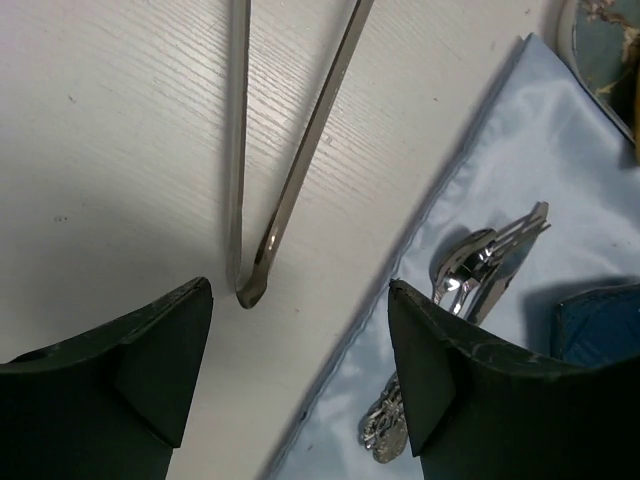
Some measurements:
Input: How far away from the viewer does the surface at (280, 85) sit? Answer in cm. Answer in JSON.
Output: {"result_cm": 20.6}
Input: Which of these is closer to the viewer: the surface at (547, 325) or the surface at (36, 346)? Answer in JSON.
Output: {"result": "surface at (36, 346)"}
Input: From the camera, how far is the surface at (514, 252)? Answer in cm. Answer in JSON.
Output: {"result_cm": 28.7}
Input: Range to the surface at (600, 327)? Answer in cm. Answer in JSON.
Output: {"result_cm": 30.1}
